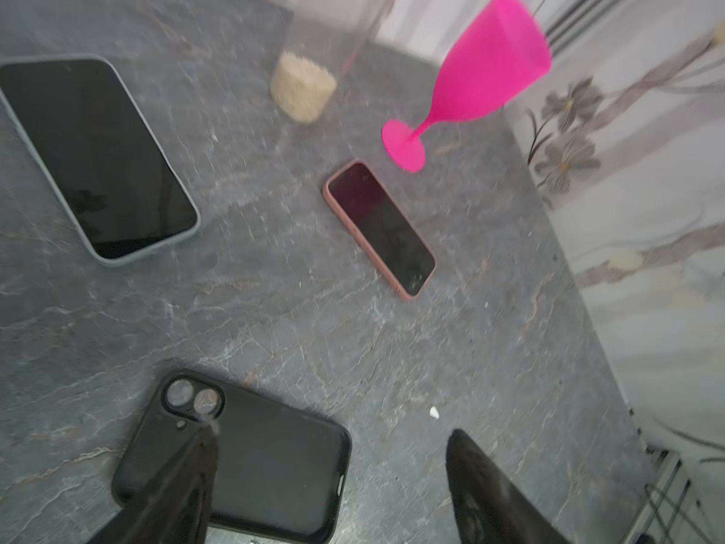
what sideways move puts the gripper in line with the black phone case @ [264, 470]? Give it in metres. Left 0.047 metres
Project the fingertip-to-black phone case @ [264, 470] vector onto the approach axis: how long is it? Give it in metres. ~0.071 metres
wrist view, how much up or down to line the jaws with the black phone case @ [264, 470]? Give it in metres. Down 0.128 metres
